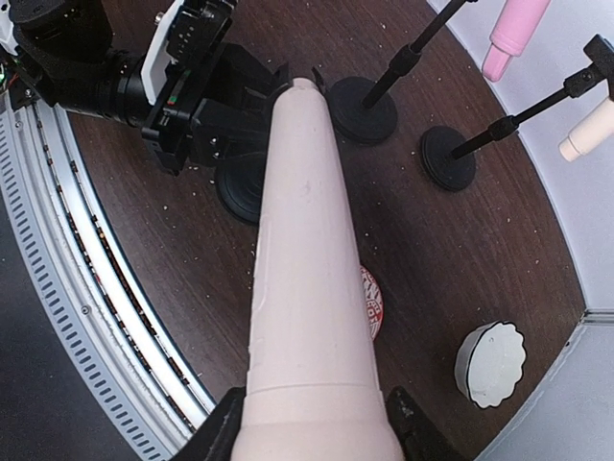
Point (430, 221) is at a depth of 46 centimeters.
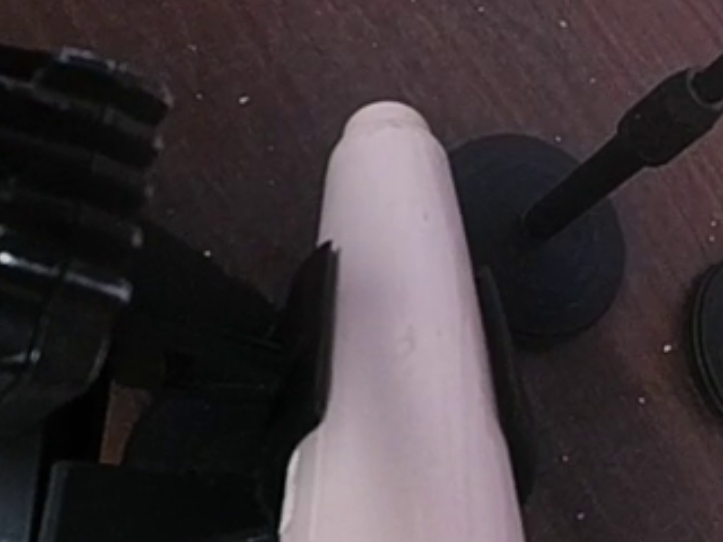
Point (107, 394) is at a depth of 15 centimeters.
